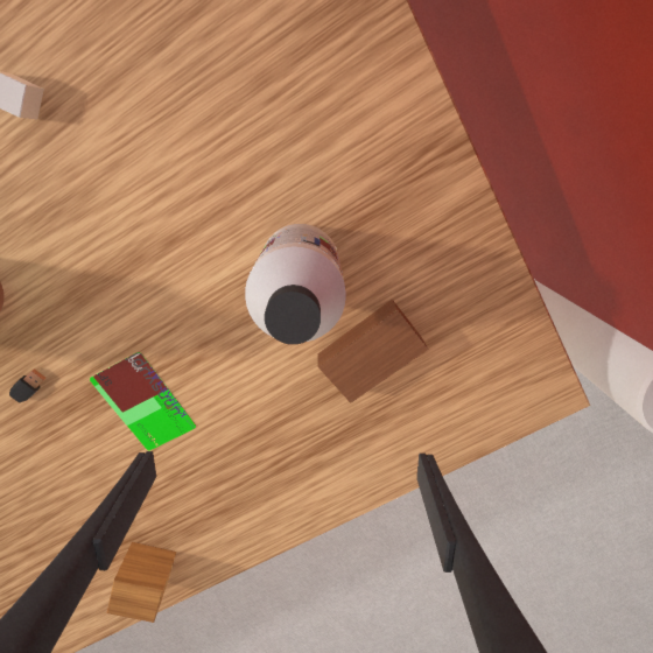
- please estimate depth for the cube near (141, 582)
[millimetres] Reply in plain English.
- From where the picture was taken, the cube near (141, 582) is about 423 mm away.
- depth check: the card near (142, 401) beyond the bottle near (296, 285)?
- yes
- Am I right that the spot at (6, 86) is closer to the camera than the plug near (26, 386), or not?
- yes
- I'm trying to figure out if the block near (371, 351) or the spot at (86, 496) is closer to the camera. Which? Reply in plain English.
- Between the block near (371, 351) and the spot at (86, 496), the one that comes first in depth is the block near (371, 351).
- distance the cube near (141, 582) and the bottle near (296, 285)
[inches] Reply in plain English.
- A string stretched from the cube near (141, 582) to the bottle near (296, 285) would measure 13.8 in.
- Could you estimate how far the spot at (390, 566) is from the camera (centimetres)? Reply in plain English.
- The distance from the camera to the spot at (390, 566) is 148.1 cm.
